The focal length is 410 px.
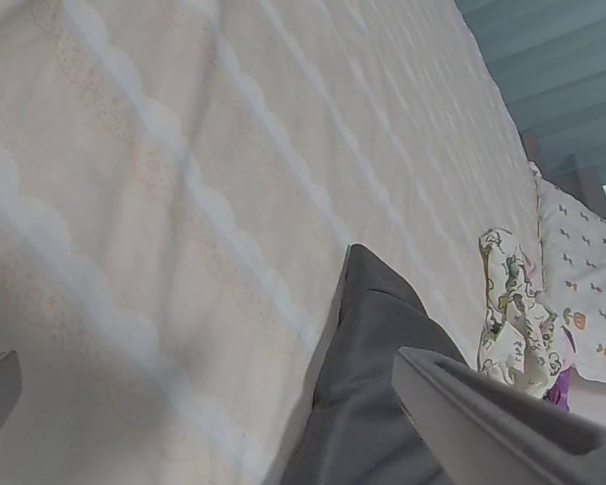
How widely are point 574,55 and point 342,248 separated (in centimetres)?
161.2

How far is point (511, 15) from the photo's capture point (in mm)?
1310

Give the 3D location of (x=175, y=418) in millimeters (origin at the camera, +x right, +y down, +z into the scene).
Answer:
(-50, 75, 163)

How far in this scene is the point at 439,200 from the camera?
476 mm

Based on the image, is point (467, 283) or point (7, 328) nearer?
point (7, 328)

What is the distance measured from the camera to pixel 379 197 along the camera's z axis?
0.347 m

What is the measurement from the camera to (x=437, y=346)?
0.313 metres

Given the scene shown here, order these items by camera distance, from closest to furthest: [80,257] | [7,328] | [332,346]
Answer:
[7,328] < [80,257] < [332,346]

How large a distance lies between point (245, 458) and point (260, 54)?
0.763 ft

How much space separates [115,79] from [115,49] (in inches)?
0.62

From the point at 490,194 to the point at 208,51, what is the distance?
0.656 meters

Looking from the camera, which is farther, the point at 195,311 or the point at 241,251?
the point at 241,251

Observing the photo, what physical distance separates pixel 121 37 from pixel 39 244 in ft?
0.342

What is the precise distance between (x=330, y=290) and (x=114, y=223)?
0.505ft

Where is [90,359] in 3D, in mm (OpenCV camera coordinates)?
(-74, 45, 135)

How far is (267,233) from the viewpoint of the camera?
0.227 m

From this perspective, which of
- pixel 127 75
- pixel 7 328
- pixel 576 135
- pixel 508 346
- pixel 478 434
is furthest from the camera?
pixel 576 135

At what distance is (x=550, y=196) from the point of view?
51.75 inches

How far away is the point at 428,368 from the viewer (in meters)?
0.092

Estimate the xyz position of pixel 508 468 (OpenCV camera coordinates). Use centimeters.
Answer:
(3.6, 3.9, 6.6)

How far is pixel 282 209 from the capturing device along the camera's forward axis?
0.242 m

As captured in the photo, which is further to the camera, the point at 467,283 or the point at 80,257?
the point at 467,283

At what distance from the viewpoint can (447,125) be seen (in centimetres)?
58.3
